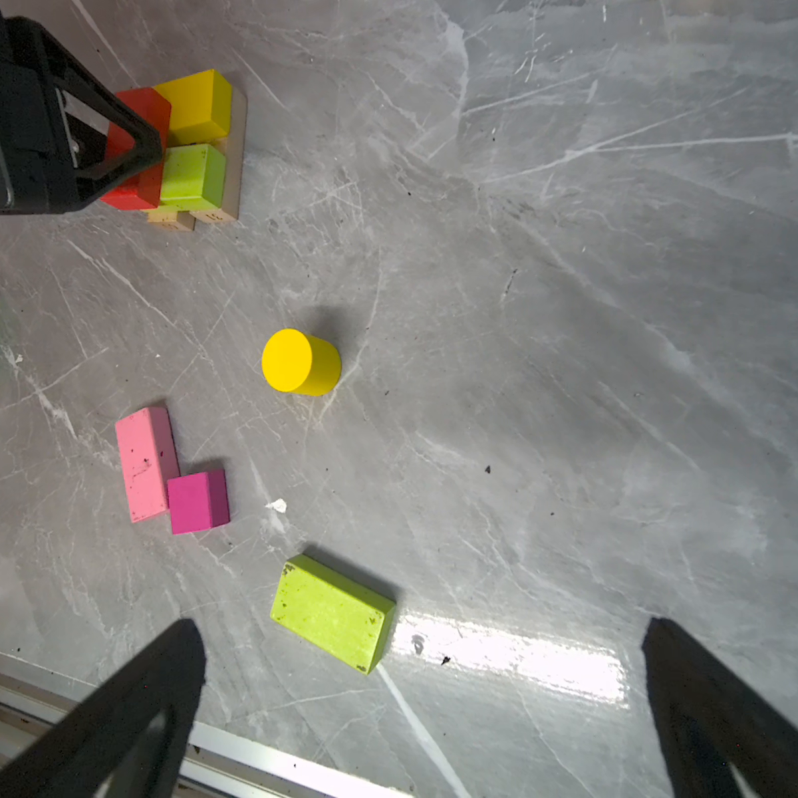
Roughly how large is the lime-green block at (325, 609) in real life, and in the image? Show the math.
Actual span ~ 6.2 cm
Edges: (278, 585), (385, 640)
Span in pixels = sqrt((385 - 278)**2 + (640 - 585)**2) = 120 px
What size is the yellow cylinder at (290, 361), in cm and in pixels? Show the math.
Actual span ~ 4.0 cm
Edges: (263, 352), (339, 377)
Span in pixels = sqrt((339 - 263)**2 + (377 - 352)**2) = 80 px
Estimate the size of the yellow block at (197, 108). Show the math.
Actual span ~ 3.6 cm
Edges: (171, 115), (231, 100)
Span in pixels = sqrt((231 - 171)**2 + (115 - 100)**2) = 62 px
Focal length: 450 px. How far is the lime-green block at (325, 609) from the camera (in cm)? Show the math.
Distance = focal length * actual span / span in pixels = 450 * 6.2 / 120 = 23.2 cm
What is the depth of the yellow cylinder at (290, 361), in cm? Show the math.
Distance = focal length * actual span / span in pixels = 450 * 4.0 / 80 = 22.5 cm
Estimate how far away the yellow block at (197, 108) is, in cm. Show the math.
Distance = focal length * actual span / span in pixels = 450 * 3.6 / 62 = 26.1 cm
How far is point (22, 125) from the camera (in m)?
0.17
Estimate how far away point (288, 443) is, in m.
0.26
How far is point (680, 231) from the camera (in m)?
0.20
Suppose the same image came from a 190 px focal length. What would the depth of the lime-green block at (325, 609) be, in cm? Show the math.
Distance = focal length * actual span / span in pixels = 190 * 6.2 / 120 = 9.8 cm
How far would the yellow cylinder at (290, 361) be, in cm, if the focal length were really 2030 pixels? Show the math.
Distance = focal length * actual span / span in pixels = 2030 * 4.0 / 80 = 101.5 cm
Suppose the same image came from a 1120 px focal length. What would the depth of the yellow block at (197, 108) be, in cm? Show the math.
Distance = focal length * actual span / span in pixels = 1120 * 3.6 / 62 = 65.0 cm
